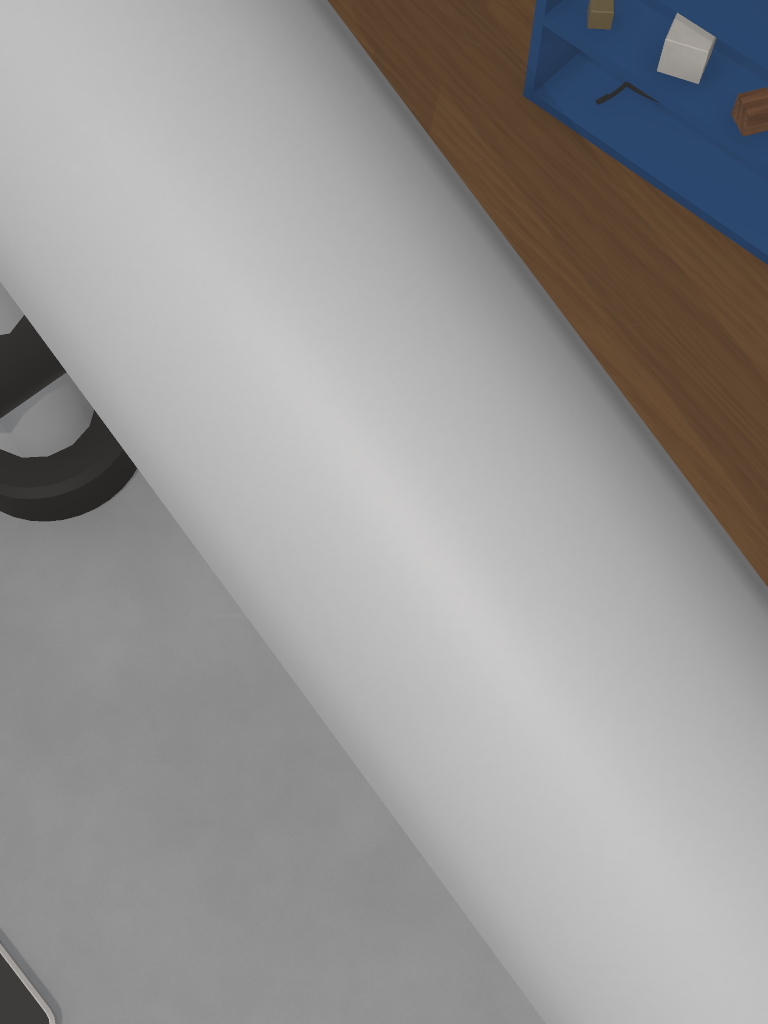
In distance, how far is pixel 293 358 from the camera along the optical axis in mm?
133

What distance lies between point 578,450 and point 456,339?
18 millimetres

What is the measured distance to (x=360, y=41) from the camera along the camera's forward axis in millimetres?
1773

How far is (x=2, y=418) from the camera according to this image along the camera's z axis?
54.8 cm

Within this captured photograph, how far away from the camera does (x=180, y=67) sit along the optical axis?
0.134 metres

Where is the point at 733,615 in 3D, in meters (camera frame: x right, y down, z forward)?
(0.040, 0.012, 0.139)

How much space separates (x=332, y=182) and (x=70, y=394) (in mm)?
446

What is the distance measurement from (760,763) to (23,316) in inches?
16.60

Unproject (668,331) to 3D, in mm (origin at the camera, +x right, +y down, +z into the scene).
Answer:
(364, -231, 1575)

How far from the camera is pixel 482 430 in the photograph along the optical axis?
0.133 metres

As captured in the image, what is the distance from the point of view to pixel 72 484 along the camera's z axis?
0.581 meters

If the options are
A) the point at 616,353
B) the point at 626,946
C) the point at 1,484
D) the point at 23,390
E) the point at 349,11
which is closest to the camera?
the point at 626,946

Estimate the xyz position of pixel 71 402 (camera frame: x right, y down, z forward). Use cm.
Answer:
(-14.3, -5.0, 56.4)

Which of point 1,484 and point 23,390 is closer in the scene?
point 23,390

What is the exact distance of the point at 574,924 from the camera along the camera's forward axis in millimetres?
136

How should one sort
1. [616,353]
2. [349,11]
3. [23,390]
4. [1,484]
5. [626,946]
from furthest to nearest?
[349,11] > [616,353] > [1,484] > [23,390] > [626,946]

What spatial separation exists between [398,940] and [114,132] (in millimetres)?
457

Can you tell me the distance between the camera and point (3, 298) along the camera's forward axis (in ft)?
1.574

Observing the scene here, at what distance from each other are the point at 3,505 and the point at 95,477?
50 mm

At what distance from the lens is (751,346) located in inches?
61.62

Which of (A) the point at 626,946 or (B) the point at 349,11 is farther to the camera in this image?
(B) the point at 349,11
